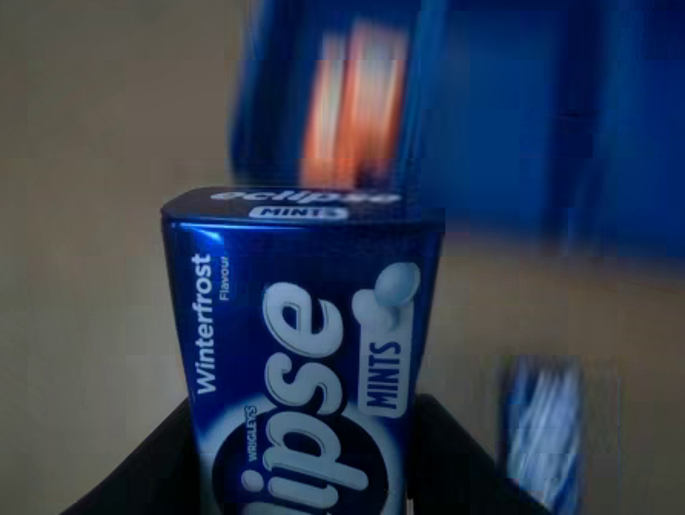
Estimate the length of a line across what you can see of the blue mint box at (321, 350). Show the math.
Real size ≈ 3.1 cm
Edges: (182, 350), (423, 350)
Size in pixels = 423 - 182 = 241 px
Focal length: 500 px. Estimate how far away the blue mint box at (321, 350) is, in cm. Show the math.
Distance from the camera = focal length * real size / size in pixels = 500 * 3.1 / 241 = 6.4 cm
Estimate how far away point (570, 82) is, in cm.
29.2
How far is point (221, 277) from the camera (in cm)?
6.2
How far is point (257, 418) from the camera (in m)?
0.07
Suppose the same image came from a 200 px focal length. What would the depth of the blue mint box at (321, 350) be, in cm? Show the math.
Distance from the camera = focal length * real size / size in pixels = 200 * 3.1 / 241 = 2.6 cm
